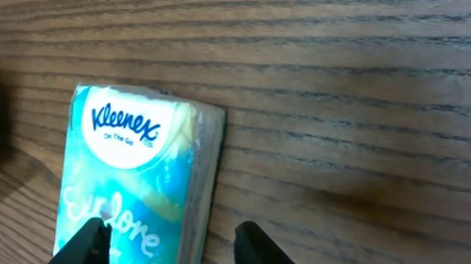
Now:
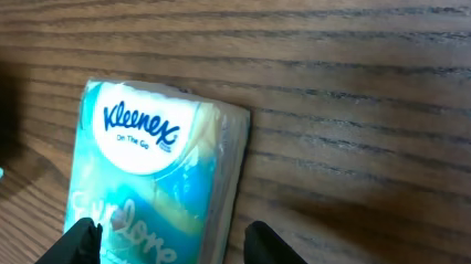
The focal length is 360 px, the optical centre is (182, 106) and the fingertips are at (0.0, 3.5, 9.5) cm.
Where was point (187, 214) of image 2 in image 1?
[168, 203]
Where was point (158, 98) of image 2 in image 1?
[141, 100]
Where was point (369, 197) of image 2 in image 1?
[333, 184]
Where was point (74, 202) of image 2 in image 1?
[66, 197]
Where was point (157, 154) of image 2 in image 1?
[141, 149]
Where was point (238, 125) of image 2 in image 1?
[213, 122]
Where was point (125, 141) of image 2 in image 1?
[112, 139]
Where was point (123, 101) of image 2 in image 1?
[109, 103]
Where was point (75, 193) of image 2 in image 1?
[67, 189]
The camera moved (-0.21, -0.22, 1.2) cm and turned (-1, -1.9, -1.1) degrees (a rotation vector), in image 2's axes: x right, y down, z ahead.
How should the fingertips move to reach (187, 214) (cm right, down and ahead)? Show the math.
Match in image 1: (168, 203)
Lens distortion: small
Without the rotation = (168, 203) rotated by (1, 1.9, 1.1) degrees = (178, 196)
Shift in y = 196 - 214 = -18 px
Pixels from centre = 196 - 106 = 90 px
Depth = (focal length * move down - pixels from centre * move ahead) / shift = (360 * (-0.22) - 90 * 1.2) / (-18) = (-79.2 - 108) / (-18) = -187.2 / (-18) = 10.4 cm
Right of the camera = (x - centre x) * depth / focal length = (187 - 182) * 10.4 / 360 = 0.1 cm
Down from the camera = (y - centre y) * depth / focal length = (214 - 106) * 10.4 / 360 = 3.1 cm
Offset = (right, down, depth) - fingertips = (0.1, 3.1, 10.4) - (0.0, 3.5, 9.5) = (0.1, -0.4, 0.9) cm
Would closing now pinch that exact spot? maybe
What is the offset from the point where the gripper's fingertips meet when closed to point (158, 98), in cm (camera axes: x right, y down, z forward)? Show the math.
Match in image 1: (141, 100)
Lens distortion: small
Without the rotation = (141, 100) rotated by (1, 1.9, 1.1) degrees = (153, 93)
Shift in x = 153 - 158 = -5 px, too small to triangulate
Depth by eye ≈ 10.6 cm
Right of the camera = (x - centre x) * depth / focal length = (158 - 182) * 10.6 / 360 = -0.7 cm
Down from the camera = (y - centre y) * depth / focal length = (98 - 106) * 10.6 / 360 = -0.2 cm
Offset = (right, down, depth) - fingertips = (-0.7, -0.2, 10.6) - (0.0, 3.5, 9.5) = (-0.7, -3.7, 1.1) cm
Would closing now pinch that exact spot? no
